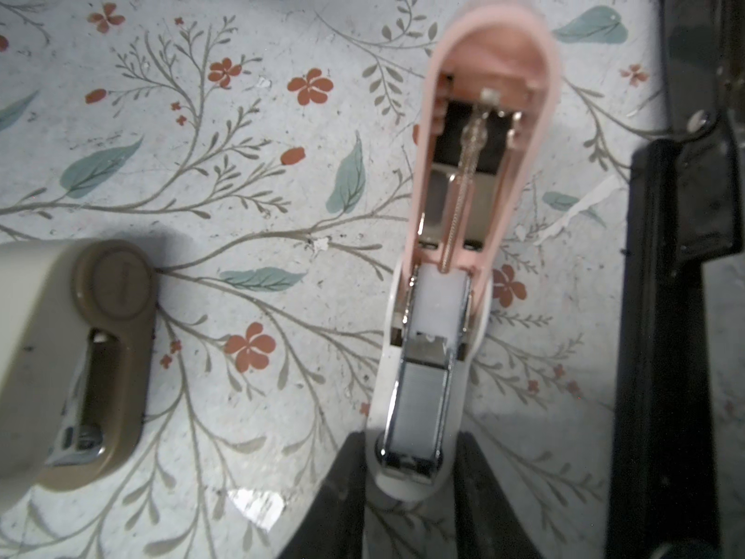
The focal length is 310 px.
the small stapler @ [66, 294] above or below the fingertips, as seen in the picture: above
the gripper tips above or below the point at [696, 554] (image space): above
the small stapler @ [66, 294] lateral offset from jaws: 8.8 centimeters to the left
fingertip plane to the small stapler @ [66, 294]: 0.9 centimeters
